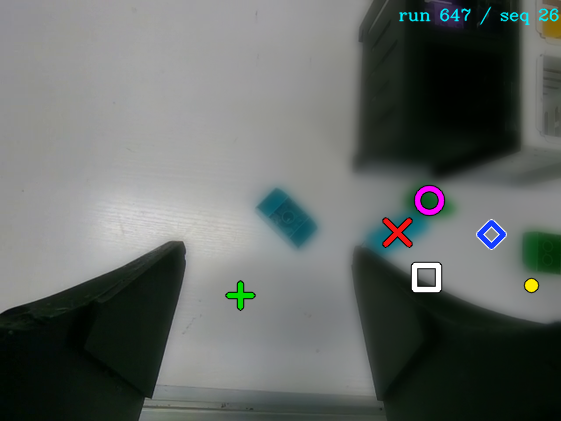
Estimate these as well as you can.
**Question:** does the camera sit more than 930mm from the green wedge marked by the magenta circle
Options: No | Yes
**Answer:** No

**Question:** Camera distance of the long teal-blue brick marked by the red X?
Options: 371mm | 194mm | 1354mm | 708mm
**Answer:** 371mm

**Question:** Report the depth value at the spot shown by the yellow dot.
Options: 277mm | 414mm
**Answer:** 414mm

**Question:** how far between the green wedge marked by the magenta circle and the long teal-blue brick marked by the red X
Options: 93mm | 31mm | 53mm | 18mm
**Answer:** 53mm

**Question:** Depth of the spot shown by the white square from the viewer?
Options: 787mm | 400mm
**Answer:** 400mm

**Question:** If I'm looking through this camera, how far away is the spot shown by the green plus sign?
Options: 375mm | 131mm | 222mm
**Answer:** 375mm

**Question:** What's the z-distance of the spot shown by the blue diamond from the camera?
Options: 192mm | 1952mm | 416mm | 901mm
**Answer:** 416mm

